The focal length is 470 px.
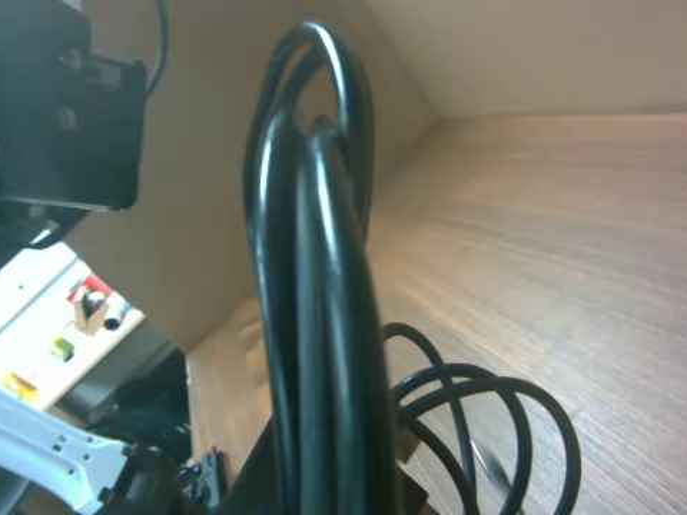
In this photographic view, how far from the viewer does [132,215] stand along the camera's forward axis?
2.947 feet

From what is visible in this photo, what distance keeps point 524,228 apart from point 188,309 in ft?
2.293

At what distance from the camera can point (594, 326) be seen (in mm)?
445

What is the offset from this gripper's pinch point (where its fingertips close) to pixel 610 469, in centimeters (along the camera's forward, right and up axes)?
(25.8, 20.2, -12.1)

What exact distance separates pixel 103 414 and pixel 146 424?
9.59 inches

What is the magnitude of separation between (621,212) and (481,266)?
16.3 cm

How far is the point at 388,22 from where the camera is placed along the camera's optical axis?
2.977ft

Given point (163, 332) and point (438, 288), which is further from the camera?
point (163, 332)

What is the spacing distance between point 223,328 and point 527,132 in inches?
27.48

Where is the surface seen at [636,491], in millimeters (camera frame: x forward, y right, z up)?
(333, 201, -162)

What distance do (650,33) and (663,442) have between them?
0.448 m

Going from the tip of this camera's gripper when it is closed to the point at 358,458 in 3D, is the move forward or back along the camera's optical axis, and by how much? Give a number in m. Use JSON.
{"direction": "back", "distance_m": 0.040}

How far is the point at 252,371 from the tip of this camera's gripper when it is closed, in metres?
0.723

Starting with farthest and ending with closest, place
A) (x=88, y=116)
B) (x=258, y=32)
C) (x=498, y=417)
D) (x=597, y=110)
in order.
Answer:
(x=258, y=32)
(x=597, y=110)
(x=498, y=417)
(x=88, y=116)

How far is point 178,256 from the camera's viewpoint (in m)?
0.950

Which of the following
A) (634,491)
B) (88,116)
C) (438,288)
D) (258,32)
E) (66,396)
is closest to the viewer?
(88,116)

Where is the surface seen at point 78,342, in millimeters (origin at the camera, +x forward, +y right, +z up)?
(2115, -1265, -406)

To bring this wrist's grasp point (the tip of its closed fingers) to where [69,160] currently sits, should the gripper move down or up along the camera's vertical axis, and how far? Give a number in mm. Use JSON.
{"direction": "up", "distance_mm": 69}

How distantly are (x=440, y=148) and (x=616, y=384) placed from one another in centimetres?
64.2

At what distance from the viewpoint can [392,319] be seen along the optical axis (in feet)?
2.123

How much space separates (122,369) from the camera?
7.122 feet

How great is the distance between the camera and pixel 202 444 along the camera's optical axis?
721mm

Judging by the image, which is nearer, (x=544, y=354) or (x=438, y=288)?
(x=544, y=354)

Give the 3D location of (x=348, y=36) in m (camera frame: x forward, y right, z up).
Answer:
(0.934, 0.009, 0.446)

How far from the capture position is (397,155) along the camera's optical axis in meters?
1.046

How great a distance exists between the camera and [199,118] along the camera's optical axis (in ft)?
2.903

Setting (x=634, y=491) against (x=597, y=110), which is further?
(x=597, y=110)
